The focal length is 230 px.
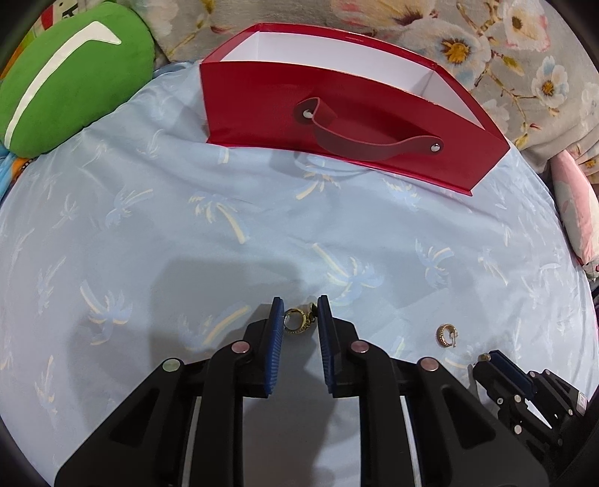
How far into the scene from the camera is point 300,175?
0.197 metres

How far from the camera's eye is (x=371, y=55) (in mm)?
284

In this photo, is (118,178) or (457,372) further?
(118,178)

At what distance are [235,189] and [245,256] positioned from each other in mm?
62

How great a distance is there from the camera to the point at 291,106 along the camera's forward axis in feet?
0.562

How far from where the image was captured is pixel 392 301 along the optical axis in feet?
0.476

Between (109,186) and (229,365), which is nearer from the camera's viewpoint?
(229,365)

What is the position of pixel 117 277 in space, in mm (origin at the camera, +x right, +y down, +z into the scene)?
(-125, 23, 121)

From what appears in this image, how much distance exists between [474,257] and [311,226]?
170 mm

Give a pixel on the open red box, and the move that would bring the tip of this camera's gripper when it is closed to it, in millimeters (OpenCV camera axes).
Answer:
[262, 109], offset (-32, -151, 44)

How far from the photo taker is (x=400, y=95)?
0.487 feet

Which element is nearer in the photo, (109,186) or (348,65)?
(109,186)

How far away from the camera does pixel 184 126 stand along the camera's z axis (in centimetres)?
21.4

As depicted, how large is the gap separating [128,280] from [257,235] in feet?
0.318

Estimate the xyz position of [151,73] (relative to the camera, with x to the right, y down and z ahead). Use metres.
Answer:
(-0.283, -0.326, 0.282)

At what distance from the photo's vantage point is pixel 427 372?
0.056m

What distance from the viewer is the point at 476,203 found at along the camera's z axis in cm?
23.3

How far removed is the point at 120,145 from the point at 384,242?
29.6 cm

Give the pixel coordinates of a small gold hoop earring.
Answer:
(296, 319)
